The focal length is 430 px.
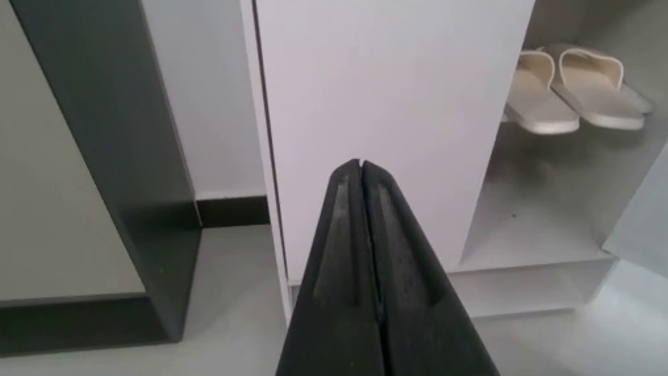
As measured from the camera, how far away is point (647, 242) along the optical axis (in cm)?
54.5

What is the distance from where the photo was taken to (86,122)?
404 mm

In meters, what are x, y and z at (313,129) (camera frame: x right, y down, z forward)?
(-0.020, -0.057, 0.417)

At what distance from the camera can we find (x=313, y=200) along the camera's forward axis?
47.4 cm

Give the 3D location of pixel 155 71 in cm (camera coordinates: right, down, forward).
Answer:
(-25.3, -16.5, 60.2)

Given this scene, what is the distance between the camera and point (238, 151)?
28.52 inches

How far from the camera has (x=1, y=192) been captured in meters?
0.42

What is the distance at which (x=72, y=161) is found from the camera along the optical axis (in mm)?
407

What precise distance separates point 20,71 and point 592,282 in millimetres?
734

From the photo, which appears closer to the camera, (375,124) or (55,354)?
(375,124)

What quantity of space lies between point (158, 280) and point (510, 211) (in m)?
0.51

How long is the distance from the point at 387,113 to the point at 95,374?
0.54 metres

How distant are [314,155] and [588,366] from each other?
511 millimetres

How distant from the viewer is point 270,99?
1.288 feet

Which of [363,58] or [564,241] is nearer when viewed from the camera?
[363,58]

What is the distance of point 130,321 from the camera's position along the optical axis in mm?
614

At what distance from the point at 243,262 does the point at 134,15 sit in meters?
0.41

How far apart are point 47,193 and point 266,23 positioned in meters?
0.29

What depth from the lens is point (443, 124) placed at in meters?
0.43

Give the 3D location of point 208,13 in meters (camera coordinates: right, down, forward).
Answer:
(-0.171, -0.236, 0.578)
